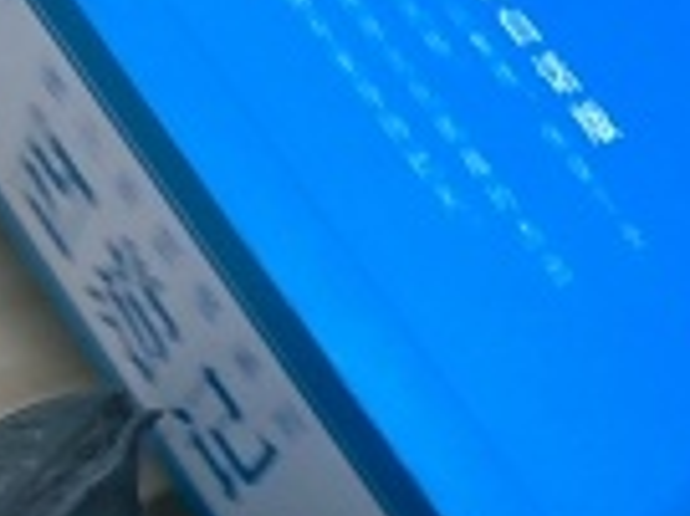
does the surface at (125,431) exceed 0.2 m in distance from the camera nope
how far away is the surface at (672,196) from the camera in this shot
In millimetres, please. 111
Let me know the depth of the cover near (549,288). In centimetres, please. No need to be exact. 10
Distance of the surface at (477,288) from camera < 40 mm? nope
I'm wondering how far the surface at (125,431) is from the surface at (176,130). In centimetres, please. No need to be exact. 2
